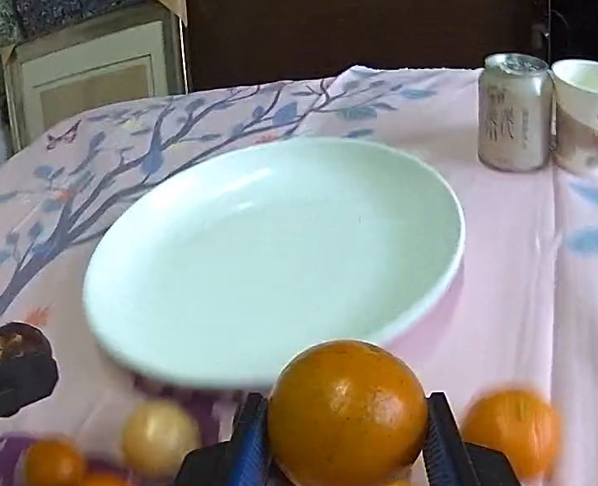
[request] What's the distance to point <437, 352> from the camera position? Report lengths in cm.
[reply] Somewhere near 27 centimetres.
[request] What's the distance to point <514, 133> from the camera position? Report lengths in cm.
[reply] Somewhere near 38 centimetres.
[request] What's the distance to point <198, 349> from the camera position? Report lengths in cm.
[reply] Somewhere near 30 centimetres.
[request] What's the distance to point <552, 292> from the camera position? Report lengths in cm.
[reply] Somewhere near 29 centimetres.
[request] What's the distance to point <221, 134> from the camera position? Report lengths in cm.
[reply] Somewhere near 55 centimetres.
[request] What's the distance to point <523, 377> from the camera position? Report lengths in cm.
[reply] Somewhere near 25 centimetres.
